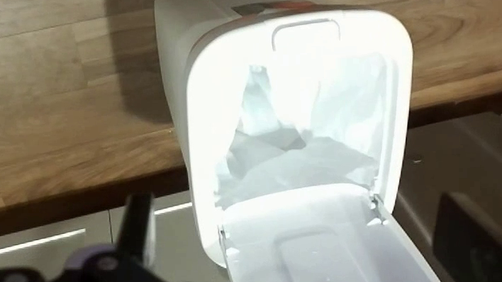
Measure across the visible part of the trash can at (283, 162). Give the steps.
Real size ≈ 31.8 cm
Opposite edges: (190, 181), (404, 138)
Apparent size = sqrt((404 - 190)^2 + (181 - 138)^2) = 218 px
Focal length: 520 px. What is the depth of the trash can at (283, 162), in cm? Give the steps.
Depth = focal length * real size / apparent size = 520 * 31.8 / 218 = 75.9 cm
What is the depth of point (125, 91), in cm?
125.7
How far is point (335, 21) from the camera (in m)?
0.647
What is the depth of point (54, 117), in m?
1.250
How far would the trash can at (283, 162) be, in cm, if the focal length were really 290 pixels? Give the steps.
Depth = focal length * real size / apparent size = 290 * 31.8 / 218 = 42.3 cm
